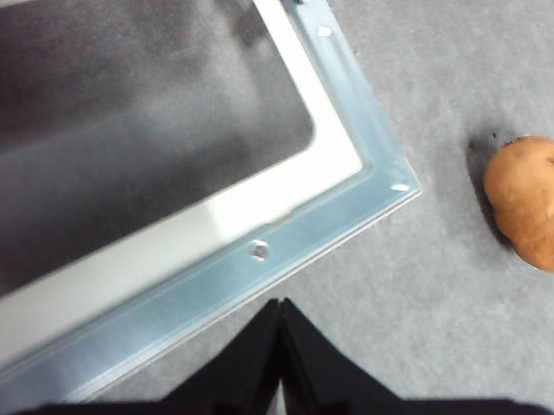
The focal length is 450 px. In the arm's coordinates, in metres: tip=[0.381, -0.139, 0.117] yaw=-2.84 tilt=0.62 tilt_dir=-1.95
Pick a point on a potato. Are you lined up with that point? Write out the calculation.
Potato: at (537, 177)
Where the gripper would land, going straight down: (221, 313)
Offset right in the picture ≈ 0.197 m
Offset up in the picture ≈ 0.072 m
Picture right, in the arm's axes = (cos(yaw), sin(yaw)) = (cos(-2.84), sin(-2.84)) = (-0.955, -0.297)
Picture up, in the arm's axes = (-sin(yaw), cos(yaw)) = (0.297, -0.955)
Move = offset right × picture right + offset up × picture up = 0.197 × (-0.955, -0.297) + 0.072 × (0.297, -0.955) = (-0.167, -0.127) m
Target = tip + move = (0.381, -0.139) + (-0.167, -0.127) = (0.214, -0.266) m
Distance to move = √((-0.167)² + (-0.127)²) = 0.210 m
Lined up (within 0.02 m)? 0.210 ≥ 0.02, so no
